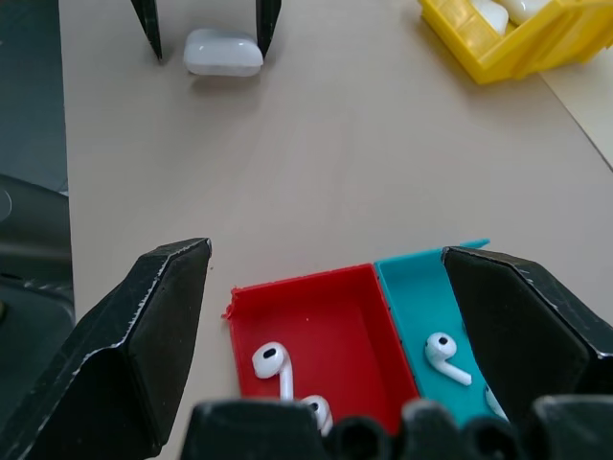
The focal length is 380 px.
In camera coordinates, the spot at x=205, y=98 has a depth of 270 millimetres.
The spot at x=318, y=259 appears at a camera distance of 221 millimetres.
Relative to the camera, the red tray near x=316, y=312 sits at a depth of 202 millimetres.
The estimated depth of the spot at x=208, y=149 from the camera is 249 millimetres.
The segment joining the red tray near x=316, y=312 and the spot at x=483, y=98 has a length of 238 millimetres.
The range from the camera to the spot at x=289, y=408 is 50 millimetres.
The estimated depth of the spot at x=462, y=249 from the camera is 95 millimetres.
